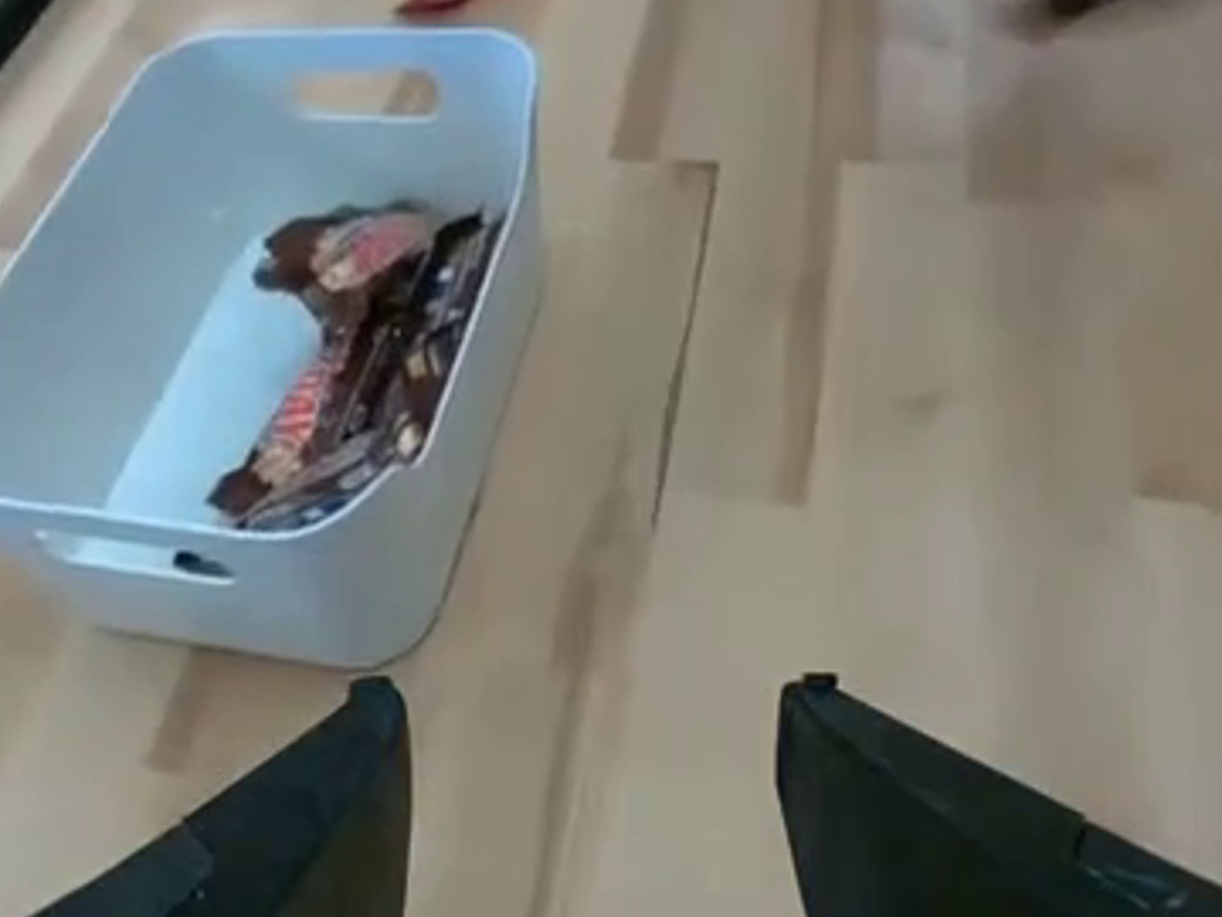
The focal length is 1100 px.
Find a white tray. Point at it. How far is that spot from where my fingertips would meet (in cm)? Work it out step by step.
Where the fingertips would meet: pixel (600, 729), depth ≈ 11.0 cm
White tray: pixel (83, 460), depth ≈ 35.3 cm
Ahead = object depth - fingertip depth = 35.3 - 11.0 = 24.3 cm
Right of the fingertips ≈ -14.4 cm
Down from the fingertips ≈ -4.4 cm
Straight-line distance = √(ahead² + right² + down²) = √(24.3² + (-14.4)² + (-4.4)²) = 28.6 cm
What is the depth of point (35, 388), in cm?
33.1
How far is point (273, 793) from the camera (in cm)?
8.1
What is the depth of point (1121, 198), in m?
0.371
